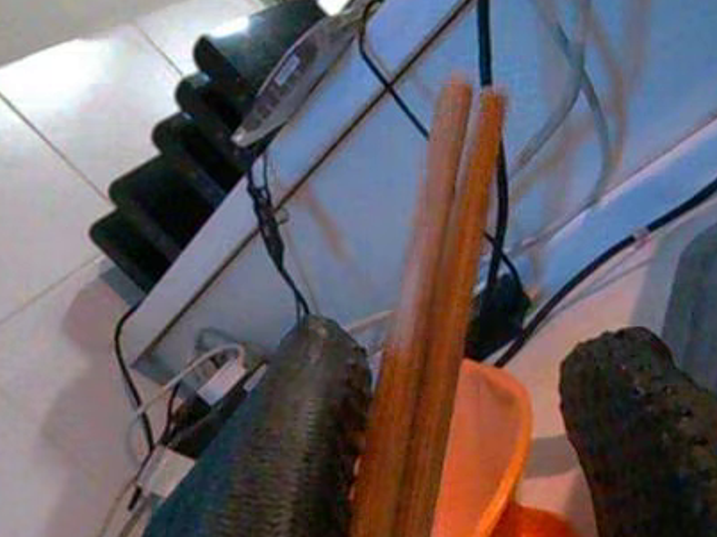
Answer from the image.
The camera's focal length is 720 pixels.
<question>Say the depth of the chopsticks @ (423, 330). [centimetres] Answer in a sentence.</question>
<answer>The chopsticks @ (423, 330) appears at a camera distance of 10.4 centimetres.</answer>
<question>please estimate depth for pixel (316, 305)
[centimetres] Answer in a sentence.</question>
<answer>Pixel (316, 305) is at a depth of 70.5 centimetres.</answer>
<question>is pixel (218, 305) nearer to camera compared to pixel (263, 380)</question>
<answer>no</answer>
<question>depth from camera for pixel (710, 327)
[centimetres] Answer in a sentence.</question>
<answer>In camera coordinates, pixel (710, 327) has a depth of 33.7 centimetres.</answer>
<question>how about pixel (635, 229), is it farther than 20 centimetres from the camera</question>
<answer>yes</answer>
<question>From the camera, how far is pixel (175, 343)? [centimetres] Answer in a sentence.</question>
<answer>In camera coordinates, pixel (175, 343) has a depth of 87.2 centimetres.</answer>
